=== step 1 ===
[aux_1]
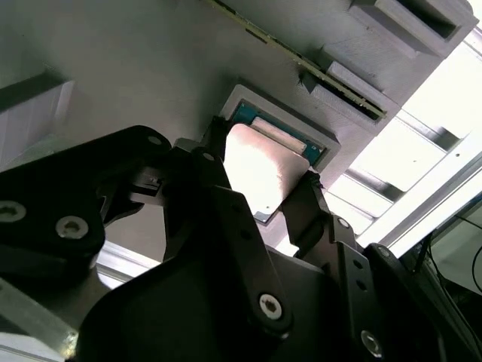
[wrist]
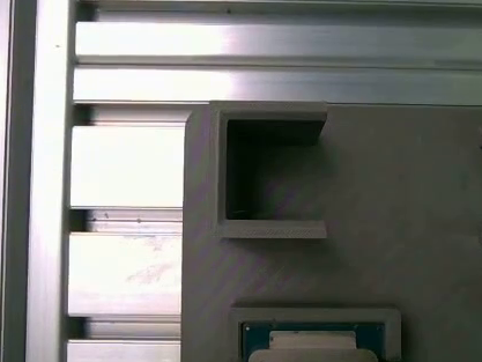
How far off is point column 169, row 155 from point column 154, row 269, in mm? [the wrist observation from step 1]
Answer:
43 mm
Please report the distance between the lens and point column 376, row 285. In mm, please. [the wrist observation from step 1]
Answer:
160 mm
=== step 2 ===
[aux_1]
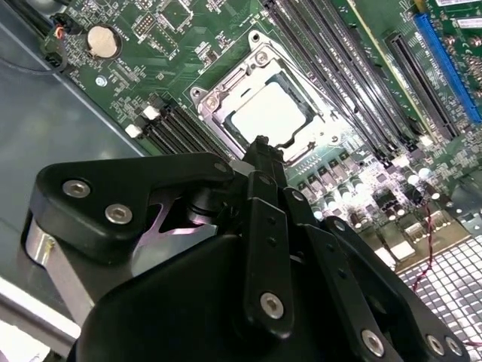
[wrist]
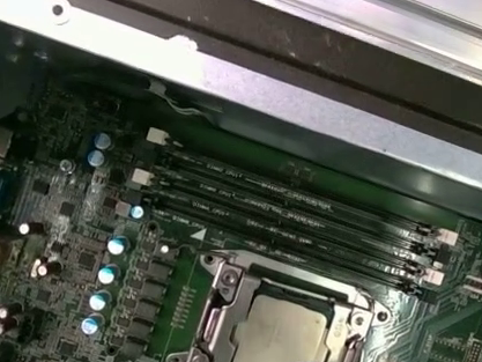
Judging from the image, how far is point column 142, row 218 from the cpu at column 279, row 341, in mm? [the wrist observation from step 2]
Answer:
92 mm
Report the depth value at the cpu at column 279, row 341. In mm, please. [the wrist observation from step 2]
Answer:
223 mm
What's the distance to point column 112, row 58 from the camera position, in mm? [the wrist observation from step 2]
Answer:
86 mm
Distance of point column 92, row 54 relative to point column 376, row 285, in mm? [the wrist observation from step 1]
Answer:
137 mm
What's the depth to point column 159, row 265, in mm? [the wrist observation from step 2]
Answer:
228 mm
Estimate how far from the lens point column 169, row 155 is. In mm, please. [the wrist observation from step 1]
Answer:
176 mm
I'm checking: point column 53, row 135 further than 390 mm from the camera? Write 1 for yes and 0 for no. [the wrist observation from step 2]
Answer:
0
